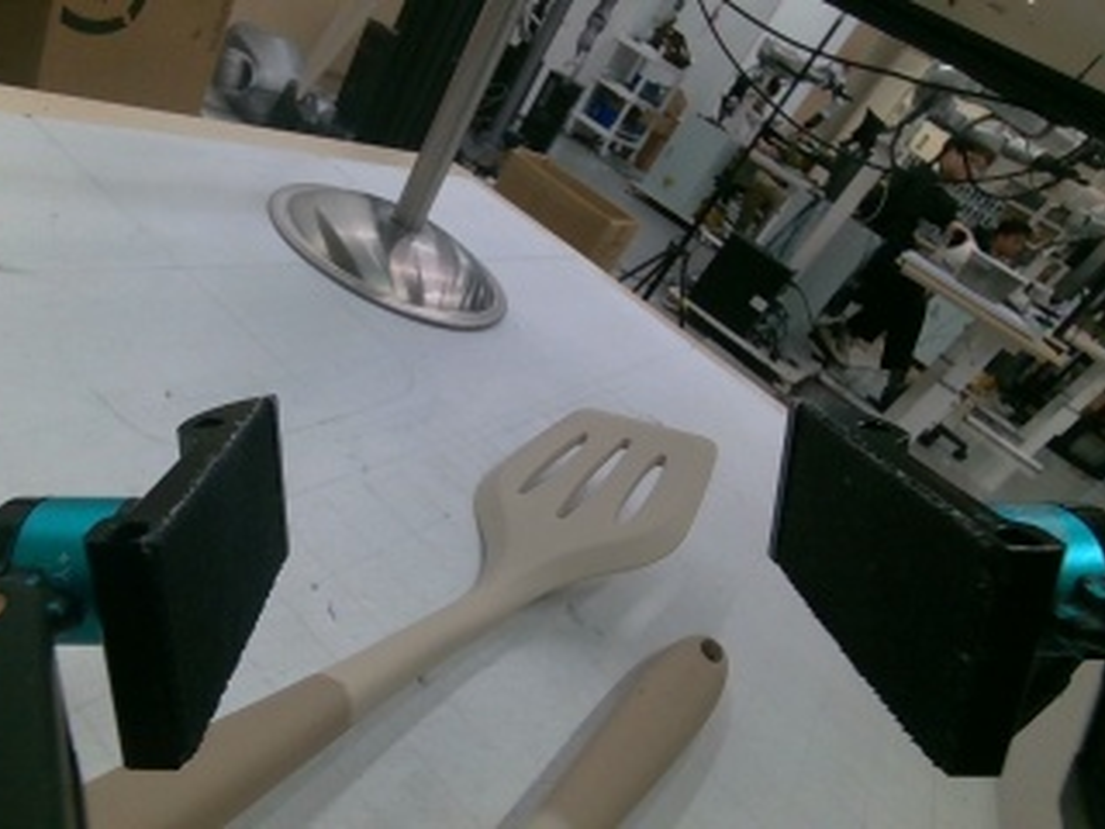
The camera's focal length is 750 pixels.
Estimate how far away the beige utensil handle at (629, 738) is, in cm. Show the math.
Real span ≈ 2.0 cm
Edges: (605, 721), (667, 766)
Span in the image = √((667 − 605)² + (766 − 721)²) = 77 px
Distance from the camera = focal length × real span ÷ span in the image = 750 × 2.0 ÷ 77 = 19.5 cm
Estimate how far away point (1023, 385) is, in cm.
437.1
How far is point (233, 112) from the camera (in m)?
2.335
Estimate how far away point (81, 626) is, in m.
0.074
